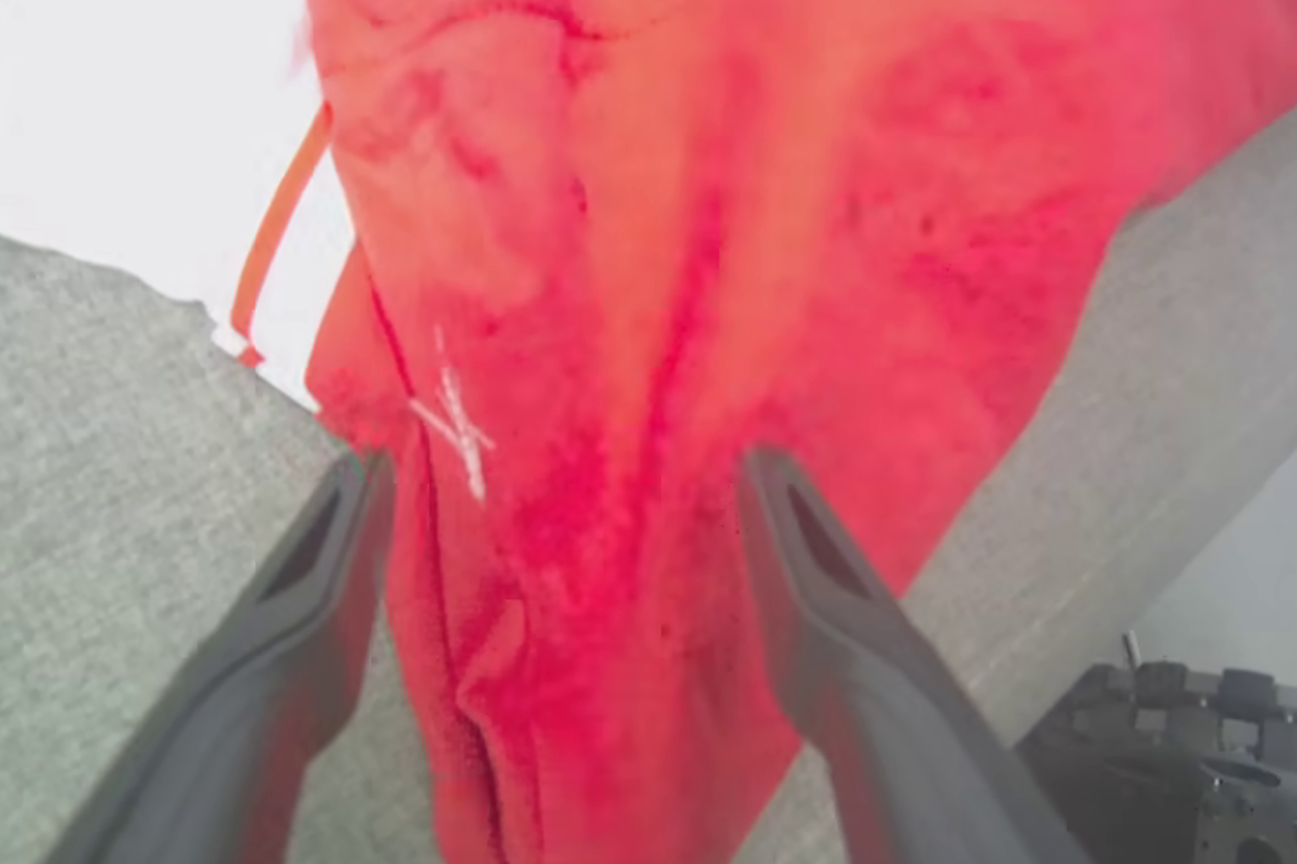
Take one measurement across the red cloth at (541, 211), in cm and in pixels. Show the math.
Real span ≈ 12.9 cm
Opposite edges: (314, 48), (957, 509)
Apparent span = √((957 - 314)² + (509 - 48)²) = 791 px
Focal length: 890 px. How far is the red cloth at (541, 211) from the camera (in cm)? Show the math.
Distance = focal length · real span / apparent span = 890 · 12.9 / 791 = 14.5 cm
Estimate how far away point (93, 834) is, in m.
0.060
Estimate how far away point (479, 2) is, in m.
0.137
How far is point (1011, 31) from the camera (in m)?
0.152
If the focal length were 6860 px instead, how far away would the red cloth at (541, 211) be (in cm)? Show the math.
Distance = focal length · real span / apparent span = 6860 · 12.9 / 791 = 111.9 cm
